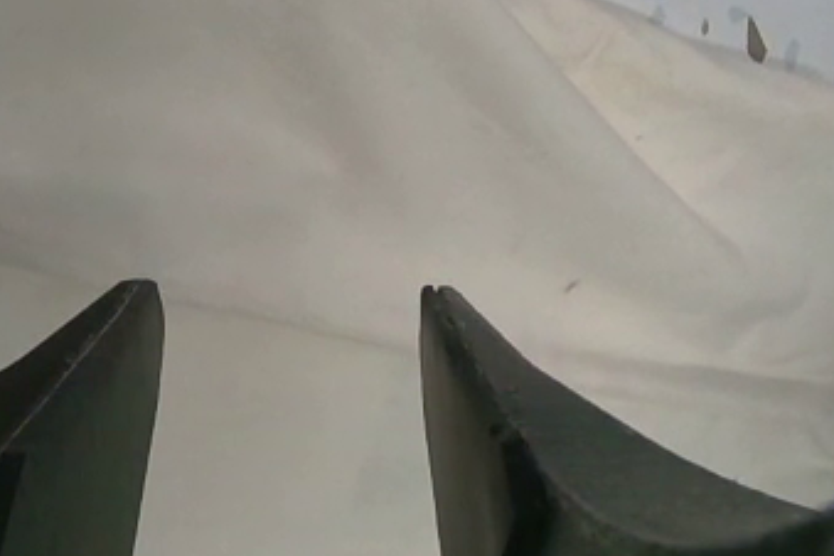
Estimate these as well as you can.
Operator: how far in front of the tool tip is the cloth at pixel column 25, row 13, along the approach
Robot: 0.073 m.
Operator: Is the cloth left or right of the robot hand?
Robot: Left.
